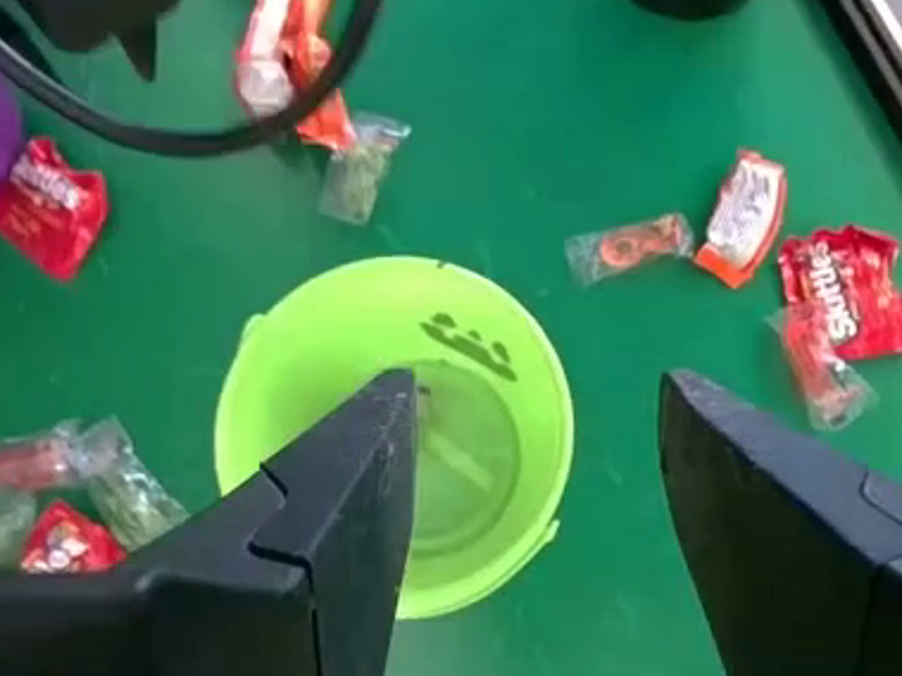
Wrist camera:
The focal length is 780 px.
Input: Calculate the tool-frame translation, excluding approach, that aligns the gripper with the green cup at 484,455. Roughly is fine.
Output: 11 millimeters left, 179 millimeters down.
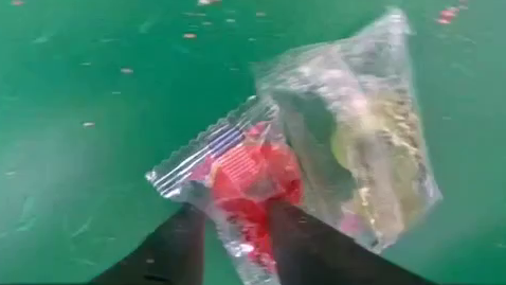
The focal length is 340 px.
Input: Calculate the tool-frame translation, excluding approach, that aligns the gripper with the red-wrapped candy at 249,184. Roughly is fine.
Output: 1 millimeter right, 15 millimeters up.
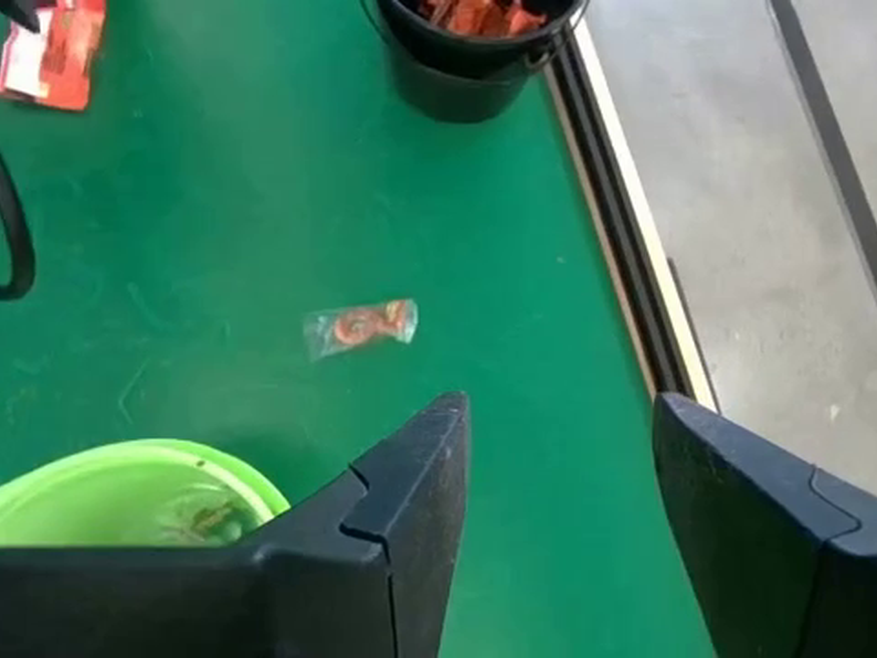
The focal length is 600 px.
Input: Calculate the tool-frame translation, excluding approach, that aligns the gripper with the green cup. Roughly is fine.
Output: 217 millimeters left, 129 millimeters down.
